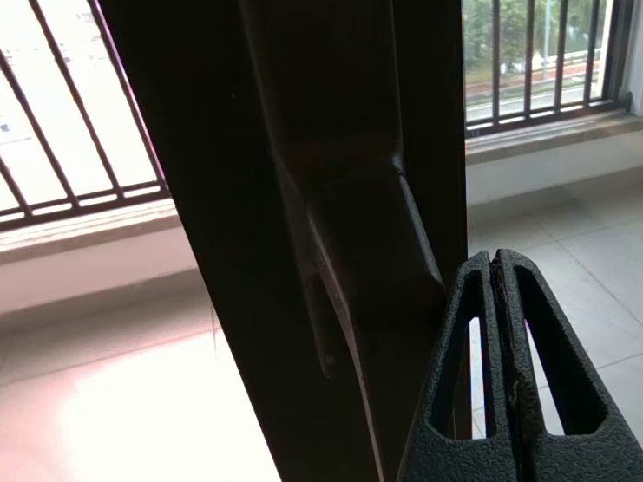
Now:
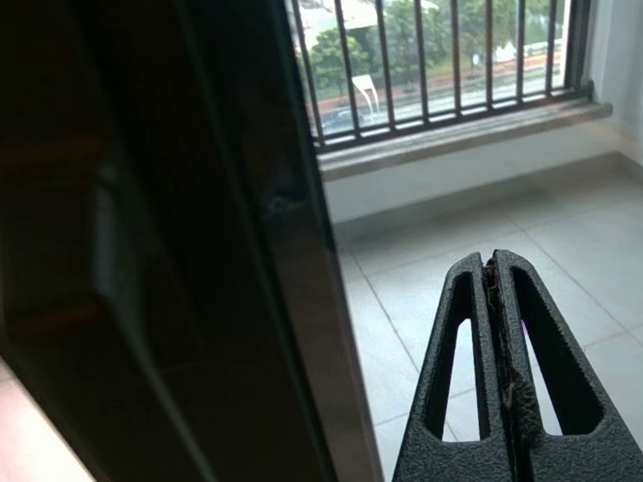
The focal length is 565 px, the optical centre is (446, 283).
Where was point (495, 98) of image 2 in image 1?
[533, 108]
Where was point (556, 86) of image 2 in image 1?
[594, 97]
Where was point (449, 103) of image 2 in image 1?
[486, 112]
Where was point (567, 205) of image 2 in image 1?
[603, 216]
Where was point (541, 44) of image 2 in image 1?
[577, 53]
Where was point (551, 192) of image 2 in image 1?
[586, 203]
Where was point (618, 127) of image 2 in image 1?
out of view
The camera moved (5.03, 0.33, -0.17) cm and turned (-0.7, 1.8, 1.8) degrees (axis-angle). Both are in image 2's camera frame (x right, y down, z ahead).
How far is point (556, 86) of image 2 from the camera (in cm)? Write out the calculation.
Match in image 1: (594, 97)
Lens distortion: small
With the camera's turn undone = (594, 97) rotated by (0.7, -1.8, -1.8) degrees = (570, 86)
Parallax in x = 570 - 556 = 14 px
Pixels from centre = 570 - 446 = 124 px
Depth = (focal length * move right - pixels from centre * move ahead) / parallax = (565 * 5.03 - 124 * (-0.17)) / 14 = (2841.95 - (-21.08)) / 14 = 2863.03 / 14 = 204.5 cm
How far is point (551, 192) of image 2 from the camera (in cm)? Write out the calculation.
Match in image 1: (586, 203)
Lens distortion: small
With the camera's turn undone = (586, 203) rotated by (0.7, -1.8, -1.8) degrees = (565, 192)
Parallax in x = 565 - 551 = 14 px
Pixels from centre = 565 - 446 = 119 px
Depth = (focal length * move right - pixels from centre * move ahead) / parallax = (565 * 5.03 - 119 * (-0.17)) / 14 = (2841.95 - (-20.23)) / 14 = 2862.18 / 14 = 204.4 cm
